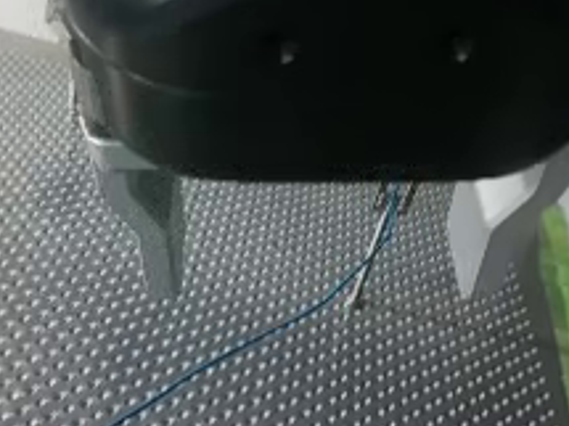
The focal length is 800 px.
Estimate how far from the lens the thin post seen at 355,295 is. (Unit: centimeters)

74.0 cm

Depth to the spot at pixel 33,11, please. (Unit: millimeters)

1520 mm

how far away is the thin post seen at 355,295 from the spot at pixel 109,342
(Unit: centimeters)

23.5 cm

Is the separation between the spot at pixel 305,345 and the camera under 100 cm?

yep

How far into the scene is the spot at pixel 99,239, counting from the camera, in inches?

28.9 in

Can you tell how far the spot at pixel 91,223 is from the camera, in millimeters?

751 mm

